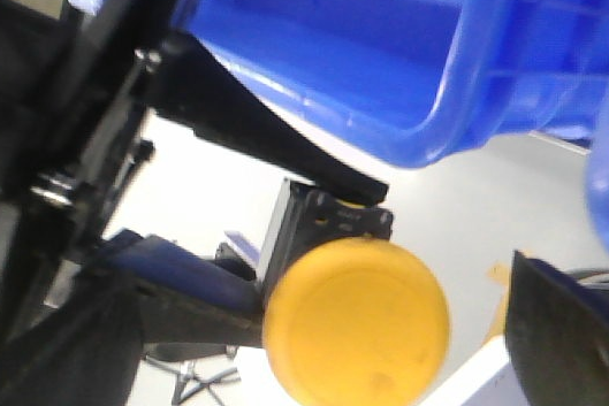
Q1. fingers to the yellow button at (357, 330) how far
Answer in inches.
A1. 0.4 inches

